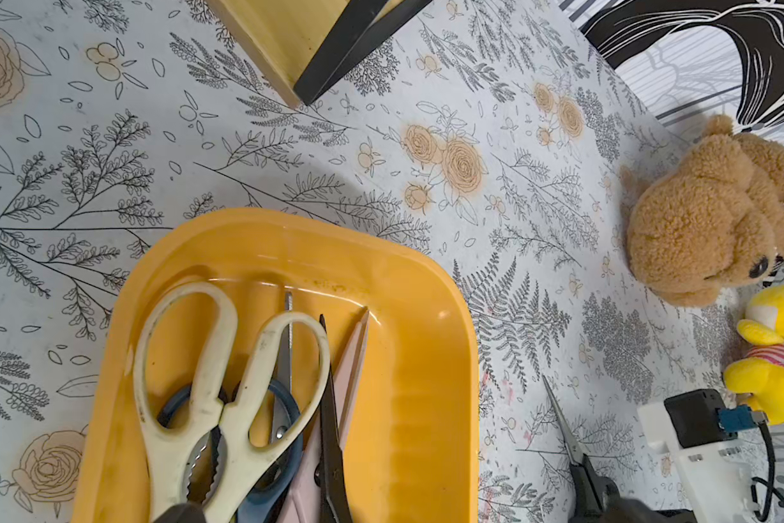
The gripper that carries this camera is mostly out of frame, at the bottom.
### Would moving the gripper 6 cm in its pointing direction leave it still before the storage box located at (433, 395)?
Yes.

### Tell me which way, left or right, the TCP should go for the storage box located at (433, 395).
Right.

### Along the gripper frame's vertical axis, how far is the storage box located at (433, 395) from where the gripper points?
Down: 7.7 cm.

